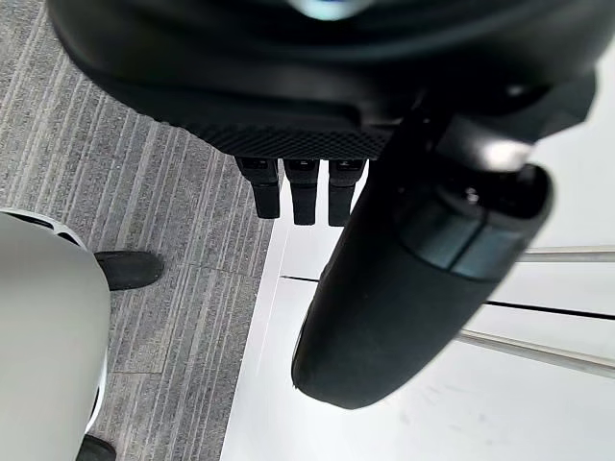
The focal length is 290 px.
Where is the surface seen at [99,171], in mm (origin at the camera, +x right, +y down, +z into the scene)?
(-405, -135, 524)

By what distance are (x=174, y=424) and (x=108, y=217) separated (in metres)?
0.420

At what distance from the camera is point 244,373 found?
609 mm

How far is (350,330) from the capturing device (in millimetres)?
61

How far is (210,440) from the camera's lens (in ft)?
1.959

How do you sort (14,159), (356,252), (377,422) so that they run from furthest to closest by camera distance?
(14,159)
(377,422)
(356,252)

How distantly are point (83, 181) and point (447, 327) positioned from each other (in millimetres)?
652

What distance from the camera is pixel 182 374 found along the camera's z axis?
0.575 meters

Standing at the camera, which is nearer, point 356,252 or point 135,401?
point 356,252

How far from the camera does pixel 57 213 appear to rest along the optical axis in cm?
49.1

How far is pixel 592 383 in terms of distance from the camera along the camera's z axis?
6.55 inches

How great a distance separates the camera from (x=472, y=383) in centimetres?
22.2

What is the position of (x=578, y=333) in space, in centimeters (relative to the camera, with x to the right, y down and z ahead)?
(16.1, 5.6, 17.8)

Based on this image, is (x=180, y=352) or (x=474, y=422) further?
(x=180, y=352)

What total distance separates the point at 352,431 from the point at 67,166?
61.8cm

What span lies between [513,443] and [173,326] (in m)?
0.571

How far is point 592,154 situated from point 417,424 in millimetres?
248

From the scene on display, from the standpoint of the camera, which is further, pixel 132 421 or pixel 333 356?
pixel 132 421

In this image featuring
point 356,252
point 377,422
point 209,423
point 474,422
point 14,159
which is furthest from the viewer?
point 209,423

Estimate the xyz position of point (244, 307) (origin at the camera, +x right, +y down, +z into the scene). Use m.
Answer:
(-0.172, 0.143, 0.650)

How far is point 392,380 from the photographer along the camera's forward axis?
6.9 cm

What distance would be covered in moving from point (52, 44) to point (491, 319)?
78.7 centimetres

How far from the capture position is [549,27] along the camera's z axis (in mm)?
36
